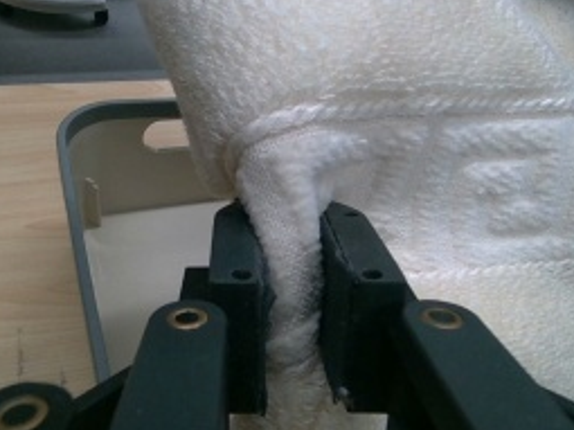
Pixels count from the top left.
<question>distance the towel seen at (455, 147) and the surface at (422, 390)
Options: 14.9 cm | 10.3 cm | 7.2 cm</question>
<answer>7.2 cm</answer>
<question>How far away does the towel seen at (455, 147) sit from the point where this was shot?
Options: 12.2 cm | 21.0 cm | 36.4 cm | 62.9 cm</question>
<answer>12.2 cm</answer>
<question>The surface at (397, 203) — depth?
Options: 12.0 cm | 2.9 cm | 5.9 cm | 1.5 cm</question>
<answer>12.0 cm</answer>
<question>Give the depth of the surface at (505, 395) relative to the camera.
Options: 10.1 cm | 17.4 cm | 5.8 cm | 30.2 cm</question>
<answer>5.8 cm</answer>
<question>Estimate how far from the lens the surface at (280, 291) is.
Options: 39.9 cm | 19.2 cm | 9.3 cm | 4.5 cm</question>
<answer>9.3 cm</answer>
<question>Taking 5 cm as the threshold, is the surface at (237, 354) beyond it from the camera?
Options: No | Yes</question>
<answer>Yes</answer>
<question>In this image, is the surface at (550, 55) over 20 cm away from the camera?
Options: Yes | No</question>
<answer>No</answer>
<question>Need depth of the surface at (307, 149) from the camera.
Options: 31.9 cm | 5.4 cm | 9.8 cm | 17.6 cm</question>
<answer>9.8 cm</answer>
